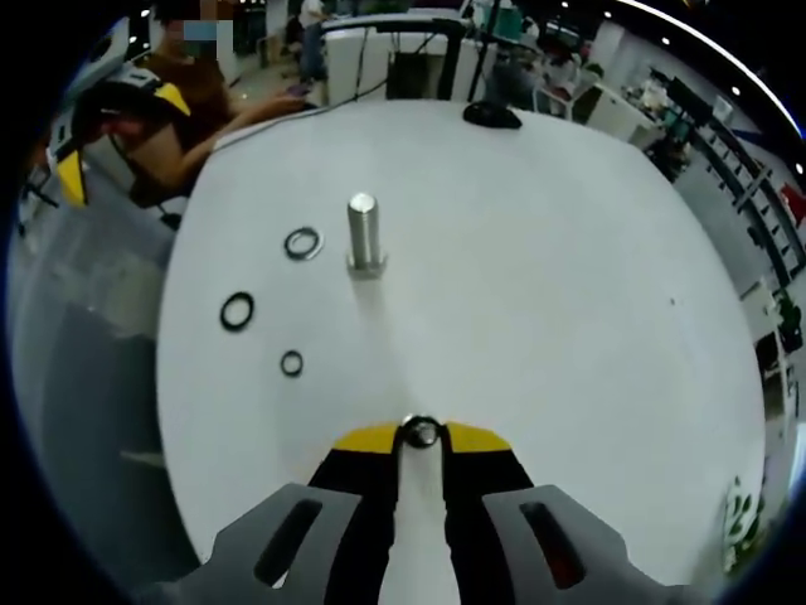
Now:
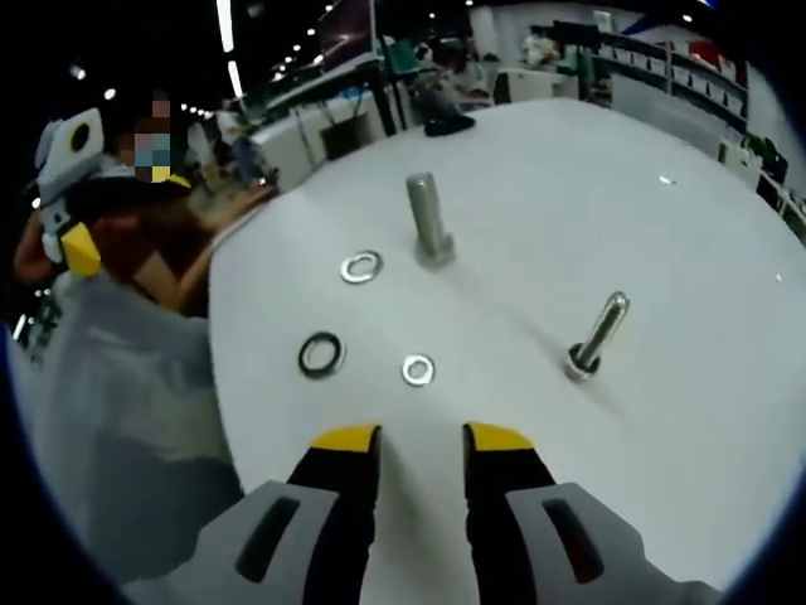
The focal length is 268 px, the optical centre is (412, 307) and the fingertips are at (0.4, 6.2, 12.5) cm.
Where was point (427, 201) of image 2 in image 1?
[366, 227]
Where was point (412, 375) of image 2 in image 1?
[288, 365]
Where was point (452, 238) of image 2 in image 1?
[386, 259]
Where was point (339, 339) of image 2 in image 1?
[254, 305]
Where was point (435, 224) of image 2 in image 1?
[370, 247]
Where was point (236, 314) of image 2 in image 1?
[199, 237]
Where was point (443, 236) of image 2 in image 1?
[378, 256]
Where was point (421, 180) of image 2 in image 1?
[365, 207]
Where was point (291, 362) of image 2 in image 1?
[216, 310]
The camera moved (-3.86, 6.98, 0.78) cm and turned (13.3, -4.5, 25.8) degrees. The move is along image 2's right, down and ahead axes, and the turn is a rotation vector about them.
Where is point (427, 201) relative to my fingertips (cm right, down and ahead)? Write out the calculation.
Same point in image 1: (366, 227)
Lens distortion: small
Corrected for the turn = (366, 227) rotated by (-13.3, 4.5, -25.8) degrees = (373, 312)
Shift in y = 312 − 201 = 111 px
Pixels from centre = 312 − 307 = 5 px
Depth = (focal length × move down − pixels from centre × move ahead) / shift = (268 × 6.98 − 5 × 0.78) / 111 = (1870.64 − 3.9) / 111 = 1866.74 / 111 = 16.8 cm
Right of the camera ≈ 1.0 cm
Down from the camera ≈ -7.1 cm
Offset = (right, down, depth) − fingertips = (1.0, -7.1, 16.8) − (0.4, 6.2, 12.5) = (0.6, -13.3, 4.3) cm
Would the fingertips close on that exact spot? no
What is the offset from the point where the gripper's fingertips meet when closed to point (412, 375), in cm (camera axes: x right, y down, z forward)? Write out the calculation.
Same point in image 1: (288, 365)
Lens distortion: too large to triangulate
Estimated depth ≈ 14.9 cm
Right of the camera = (x − centre x) × depth / focal length = (412 − 412) × 14.9 / 268 = 0.0 cm
Down from the camera = (y − centre y) × depth / focal length = (375 − 307) × 14.9 / 268 = 3.8 cm
Offset = (right, down, depth) − fingertips = (0.0, 3.8, 14.9) − (0.4, 6.2, 12.5) = (-0.4, -2.4, 2.4) cm
Would the fingertips close on that exact spot? no
